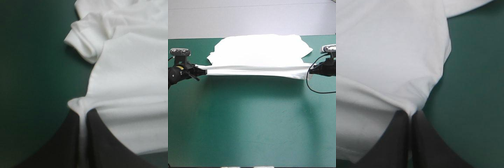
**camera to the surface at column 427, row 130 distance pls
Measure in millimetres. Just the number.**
96

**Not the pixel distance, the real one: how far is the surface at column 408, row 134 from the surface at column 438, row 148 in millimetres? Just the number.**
31

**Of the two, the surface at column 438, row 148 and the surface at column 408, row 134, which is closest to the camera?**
surface at column 438, row 148

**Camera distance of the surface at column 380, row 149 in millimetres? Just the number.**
81

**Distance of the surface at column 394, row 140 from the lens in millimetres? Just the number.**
87

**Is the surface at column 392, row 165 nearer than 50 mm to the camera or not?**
no

